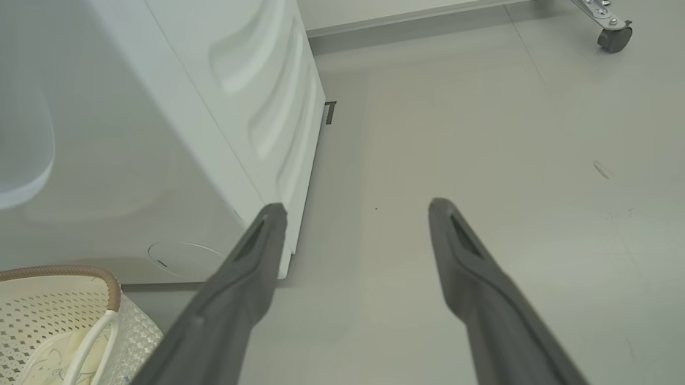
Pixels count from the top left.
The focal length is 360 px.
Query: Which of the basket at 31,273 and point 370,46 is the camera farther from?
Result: Point 370,46.
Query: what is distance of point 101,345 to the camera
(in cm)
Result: Maybe 39.3 cm.
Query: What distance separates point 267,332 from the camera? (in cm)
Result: Around 48.9 cm.
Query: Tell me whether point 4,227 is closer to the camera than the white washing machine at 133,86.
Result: no
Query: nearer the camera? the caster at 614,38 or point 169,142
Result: Point 169,142 is closer.
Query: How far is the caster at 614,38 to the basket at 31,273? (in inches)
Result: approx 39.5 in
